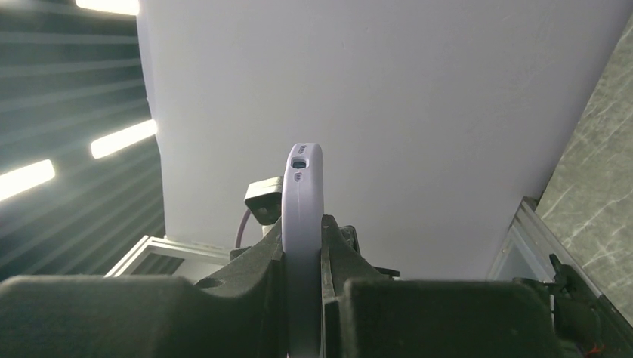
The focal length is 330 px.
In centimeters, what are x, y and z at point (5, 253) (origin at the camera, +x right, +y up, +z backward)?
(-167.1, -40.0, -177.4)

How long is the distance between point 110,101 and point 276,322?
106.64 inches

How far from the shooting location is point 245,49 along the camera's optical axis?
0.668 metres

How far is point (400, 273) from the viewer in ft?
2.811

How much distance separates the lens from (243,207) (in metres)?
0.839

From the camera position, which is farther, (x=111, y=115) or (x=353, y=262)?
(x=111, y=115)

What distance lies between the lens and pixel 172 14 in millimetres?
663

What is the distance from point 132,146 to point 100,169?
0.353 metres

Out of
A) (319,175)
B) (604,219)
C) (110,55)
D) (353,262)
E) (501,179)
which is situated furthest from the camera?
(110,55)

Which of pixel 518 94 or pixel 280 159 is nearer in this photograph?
pixel 518 94

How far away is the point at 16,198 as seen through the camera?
1.786 meters

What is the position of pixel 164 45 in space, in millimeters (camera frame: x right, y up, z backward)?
(-323, 283, -694)

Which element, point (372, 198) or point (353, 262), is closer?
point (353, 262)

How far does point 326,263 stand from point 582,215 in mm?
645

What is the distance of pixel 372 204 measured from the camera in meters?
0.780

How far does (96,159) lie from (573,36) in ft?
8.531

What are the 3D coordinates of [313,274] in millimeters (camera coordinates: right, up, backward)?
(-1, -30, -102)

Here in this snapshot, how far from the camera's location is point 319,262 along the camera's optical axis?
102 mm

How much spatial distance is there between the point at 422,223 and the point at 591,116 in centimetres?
38.4

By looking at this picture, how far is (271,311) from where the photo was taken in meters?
0.077

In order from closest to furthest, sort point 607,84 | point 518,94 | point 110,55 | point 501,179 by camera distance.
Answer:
point 607,84
point 518,94
point 501,179
point 110,55

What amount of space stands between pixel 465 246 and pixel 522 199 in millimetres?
169

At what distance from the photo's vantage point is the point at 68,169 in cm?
206.2
